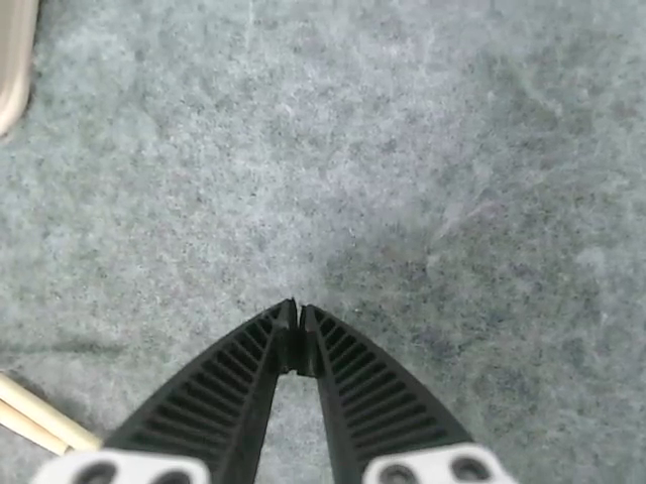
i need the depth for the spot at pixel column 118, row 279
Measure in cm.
15.4 cm

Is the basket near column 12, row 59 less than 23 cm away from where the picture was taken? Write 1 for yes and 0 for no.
1

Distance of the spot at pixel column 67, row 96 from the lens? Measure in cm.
16.3 cm

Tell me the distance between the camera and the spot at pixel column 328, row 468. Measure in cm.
13.8 cm

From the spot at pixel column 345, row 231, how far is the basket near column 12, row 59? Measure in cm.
13.2 cm

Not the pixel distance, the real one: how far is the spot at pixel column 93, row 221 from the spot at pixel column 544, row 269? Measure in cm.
14.8 cm

